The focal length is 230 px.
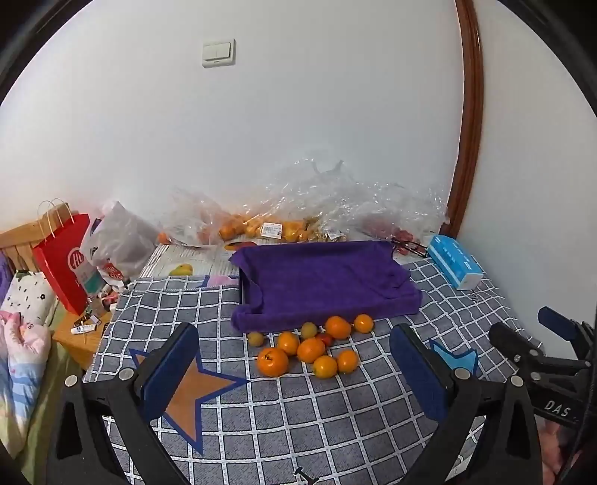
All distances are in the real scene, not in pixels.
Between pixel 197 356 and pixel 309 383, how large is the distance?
0.169 meters

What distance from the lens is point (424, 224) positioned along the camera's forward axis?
630mm

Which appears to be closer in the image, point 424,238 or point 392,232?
point 392,232

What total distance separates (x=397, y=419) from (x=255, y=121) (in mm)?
688

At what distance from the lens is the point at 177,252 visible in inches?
20.94

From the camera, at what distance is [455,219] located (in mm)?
683

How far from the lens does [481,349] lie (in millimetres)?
303

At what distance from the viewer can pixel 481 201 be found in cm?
56.1

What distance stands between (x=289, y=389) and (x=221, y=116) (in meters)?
0.623

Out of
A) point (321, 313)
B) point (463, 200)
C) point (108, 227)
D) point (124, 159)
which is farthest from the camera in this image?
point (463, 200)

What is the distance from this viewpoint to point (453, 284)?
45.2 cm

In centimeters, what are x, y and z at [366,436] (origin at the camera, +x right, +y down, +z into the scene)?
(9.0, 22.3, 21.5)

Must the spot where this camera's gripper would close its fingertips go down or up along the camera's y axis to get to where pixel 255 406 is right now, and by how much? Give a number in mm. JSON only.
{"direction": "down", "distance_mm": 154}

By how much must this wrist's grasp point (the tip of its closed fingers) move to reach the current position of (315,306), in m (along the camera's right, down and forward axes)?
(0.037, 0.050, 0.275)

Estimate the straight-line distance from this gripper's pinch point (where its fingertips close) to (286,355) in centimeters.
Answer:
19.0

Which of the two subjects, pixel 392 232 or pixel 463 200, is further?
pixel 463 200

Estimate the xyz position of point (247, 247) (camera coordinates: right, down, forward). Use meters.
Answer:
(-0.103, -0.027, 0.497)

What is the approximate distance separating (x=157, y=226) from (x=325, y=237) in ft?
1.740

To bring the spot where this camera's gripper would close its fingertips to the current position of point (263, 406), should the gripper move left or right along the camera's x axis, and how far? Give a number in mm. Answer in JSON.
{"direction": "left", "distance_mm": 40}

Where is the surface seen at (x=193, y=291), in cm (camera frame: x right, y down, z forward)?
(-20.2, 6.5, 42.2)

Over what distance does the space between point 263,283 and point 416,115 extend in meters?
0.658

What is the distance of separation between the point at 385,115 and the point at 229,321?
65.9 centimetres

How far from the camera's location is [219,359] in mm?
307

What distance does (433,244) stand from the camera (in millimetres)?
532

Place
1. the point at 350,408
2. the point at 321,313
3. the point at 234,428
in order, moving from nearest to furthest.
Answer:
the point at 234,428 → the point at 350,408 → the point at 321,313

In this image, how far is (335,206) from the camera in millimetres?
578

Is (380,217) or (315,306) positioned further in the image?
(380,217)
